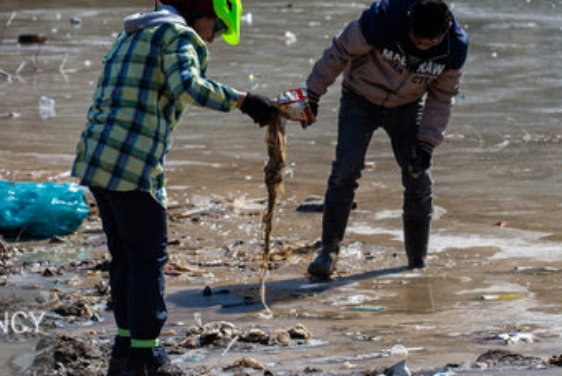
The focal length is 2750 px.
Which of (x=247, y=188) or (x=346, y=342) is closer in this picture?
(x=346, y=342)

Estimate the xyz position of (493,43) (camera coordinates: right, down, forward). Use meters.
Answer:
(1.90, -1.29, 24.66)

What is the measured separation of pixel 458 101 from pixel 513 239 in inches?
259

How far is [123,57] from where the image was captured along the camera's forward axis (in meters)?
9.35

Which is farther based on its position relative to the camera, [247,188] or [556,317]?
[247,188]

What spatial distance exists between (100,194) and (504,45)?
50.0ft

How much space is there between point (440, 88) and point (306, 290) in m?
1.18

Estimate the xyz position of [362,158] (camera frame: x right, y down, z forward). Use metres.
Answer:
(0.38, -0.14, 12.78)

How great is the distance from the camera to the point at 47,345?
410 inches

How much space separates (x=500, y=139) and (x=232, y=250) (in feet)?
15.5

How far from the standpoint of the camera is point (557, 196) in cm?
1506

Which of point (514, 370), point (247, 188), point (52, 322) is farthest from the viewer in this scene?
point (247, 188)

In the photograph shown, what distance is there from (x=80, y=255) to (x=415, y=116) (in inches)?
71.0

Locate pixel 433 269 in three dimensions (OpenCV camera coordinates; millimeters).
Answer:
(699, 370, 12594)

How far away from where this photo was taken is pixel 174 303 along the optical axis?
38.2 feet

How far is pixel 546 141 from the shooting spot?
57.9ft

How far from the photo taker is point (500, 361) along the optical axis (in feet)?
30.8

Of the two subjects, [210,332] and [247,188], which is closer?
[210,332]

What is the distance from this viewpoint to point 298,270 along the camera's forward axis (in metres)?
12.8

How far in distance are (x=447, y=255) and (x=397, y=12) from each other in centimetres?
149

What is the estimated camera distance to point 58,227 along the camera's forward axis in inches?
551

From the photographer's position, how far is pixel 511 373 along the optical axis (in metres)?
9.17

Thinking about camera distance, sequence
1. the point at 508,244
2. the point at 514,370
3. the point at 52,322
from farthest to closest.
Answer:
1. the point at 508,244
2. the point at 52,322
3. the point at 514,370
